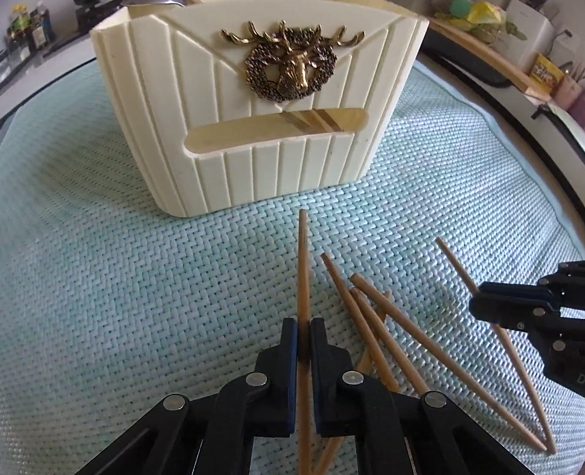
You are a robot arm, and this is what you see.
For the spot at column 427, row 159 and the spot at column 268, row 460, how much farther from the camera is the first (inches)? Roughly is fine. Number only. 5
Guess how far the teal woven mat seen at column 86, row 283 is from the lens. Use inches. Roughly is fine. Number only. 5
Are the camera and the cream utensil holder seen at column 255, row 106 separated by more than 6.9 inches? No
